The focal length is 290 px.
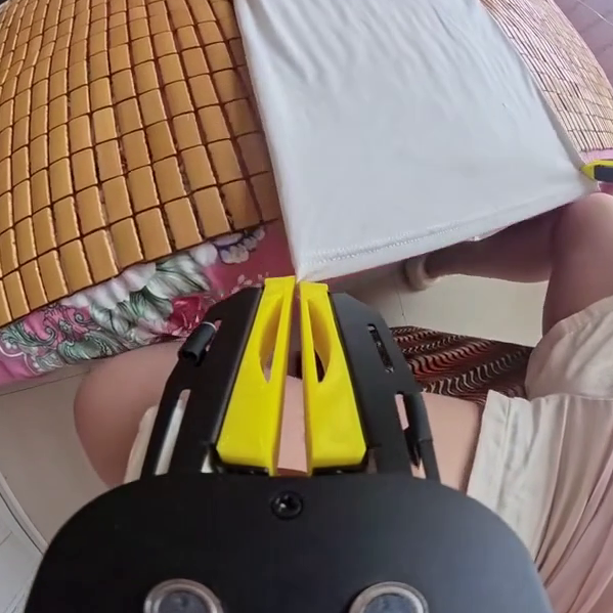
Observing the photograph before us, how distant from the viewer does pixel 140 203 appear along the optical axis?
205mm

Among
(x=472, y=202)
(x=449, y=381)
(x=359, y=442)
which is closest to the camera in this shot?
(x=359, y=442)

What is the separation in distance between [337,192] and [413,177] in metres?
0.086

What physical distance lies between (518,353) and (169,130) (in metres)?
0.566

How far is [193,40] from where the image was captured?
0.206 metres

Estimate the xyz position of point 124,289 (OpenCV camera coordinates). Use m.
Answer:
(-0.152, -0.012, 0.211)

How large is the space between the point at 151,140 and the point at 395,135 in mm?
233

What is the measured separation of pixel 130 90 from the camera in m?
0.196

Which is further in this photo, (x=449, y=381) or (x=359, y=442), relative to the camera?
(x=449, y=381)

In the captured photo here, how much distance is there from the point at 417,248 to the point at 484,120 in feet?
0.688

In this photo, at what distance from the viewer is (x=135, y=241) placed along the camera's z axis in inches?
8.07

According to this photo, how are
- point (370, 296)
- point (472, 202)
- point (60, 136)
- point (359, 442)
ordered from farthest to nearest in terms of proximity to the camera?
point (370, 296), point (472, 202), point (60, 136), point (359, 442)

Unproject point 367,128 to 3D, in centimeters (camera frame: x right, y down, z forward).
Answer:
(6.1, -17.0, 24.1)

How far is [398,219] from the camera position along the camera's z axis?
0.837 feet

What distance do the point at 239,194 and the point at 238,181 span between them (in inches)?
0.48

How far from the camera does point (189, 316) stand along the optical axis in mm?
244

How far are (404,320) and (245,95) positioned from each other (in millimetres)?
858

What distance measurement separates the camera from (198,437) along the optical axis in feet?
0.210

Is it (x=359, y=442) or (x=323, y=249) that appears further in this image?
(x=323, y=249)

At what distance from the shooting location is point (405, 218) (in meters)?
0.257

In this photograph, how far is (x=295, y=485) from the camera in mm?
53

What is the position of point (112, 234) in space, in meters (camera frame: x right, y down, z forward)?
(-0.161, -0.056, 0.200)

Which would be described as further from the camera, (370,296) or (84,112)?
(370,296)
